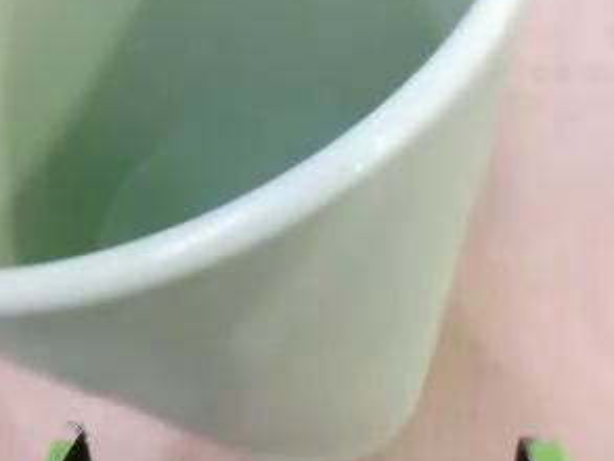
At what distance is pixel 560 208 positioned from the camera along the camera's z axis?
0.666 ft

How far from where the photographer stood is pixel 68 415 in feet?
0.68

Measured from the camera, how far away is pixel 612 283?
0.626 ft

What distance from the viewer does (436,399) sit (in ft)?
0.62

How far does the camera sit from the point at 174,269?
0.07m

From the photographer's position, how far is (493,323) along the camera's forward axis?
194 millimetres

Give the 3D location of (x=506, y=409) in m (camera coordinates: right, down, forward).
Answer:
(0.051, 0.045, 0.185)

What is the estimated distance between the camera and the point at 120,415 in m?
0.21

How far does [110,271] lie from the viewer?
7.1 centimetres

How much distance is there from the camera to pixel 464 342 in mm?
194
